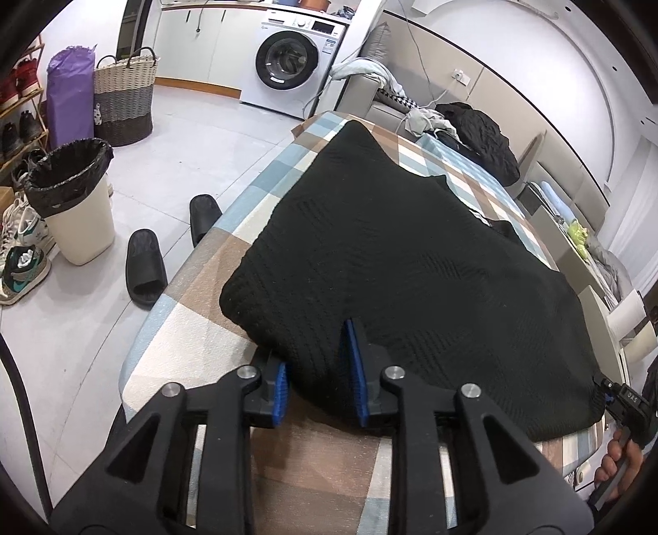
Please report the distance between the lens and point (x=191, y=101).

Point (x=191, y=101) sits 1.55m from the camera.

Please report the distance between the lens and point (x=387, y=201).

Point (x=387, y=201) sits 0.20m from the camera.

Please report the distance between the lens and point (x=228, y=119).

Point (x=228, y=119) sits 1.46m from the camera.

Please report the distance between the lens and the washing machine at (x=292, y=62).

The washing machine at (x=292, y=62) sits 1.48m from the camera.

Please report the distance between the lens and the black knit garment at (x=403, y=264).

The black knit garment at (x=403, y=264) sits 0.18m from the camera.

